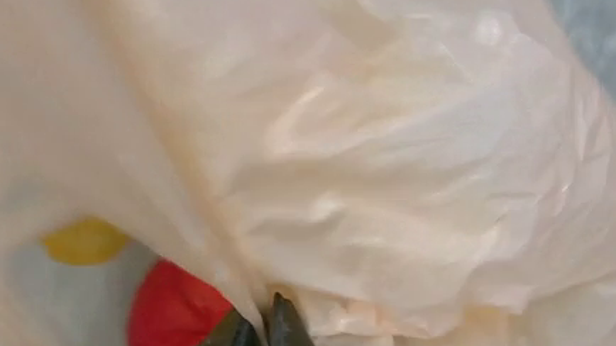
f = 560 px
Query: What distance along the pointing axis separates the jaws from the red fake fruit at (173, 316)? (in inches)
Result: around 0.9 inches
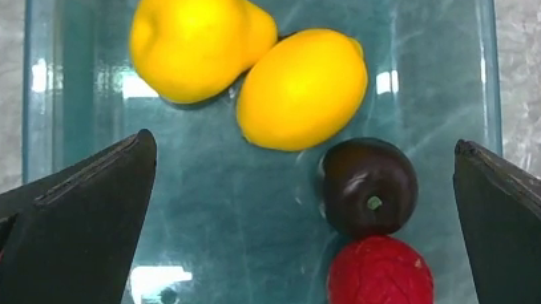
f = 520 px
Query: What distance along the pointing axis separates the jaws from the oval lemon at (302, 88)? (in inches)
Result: around 4.2 inches
